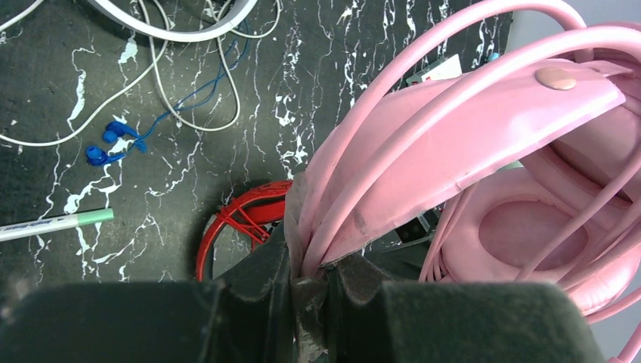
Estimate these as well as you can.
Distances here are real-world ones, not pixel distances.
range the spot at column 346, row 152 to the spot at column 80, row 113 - 13 inches
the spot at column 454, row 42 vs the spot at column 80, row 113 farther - The spot at column 454, row 42
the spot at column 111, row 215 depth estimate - 13 inches
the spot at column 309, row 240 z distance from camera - 4 inches
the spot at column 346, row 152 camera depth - 4 inches
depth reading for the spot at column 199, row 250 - 15 inches
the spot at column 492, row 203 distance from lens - 6 inches
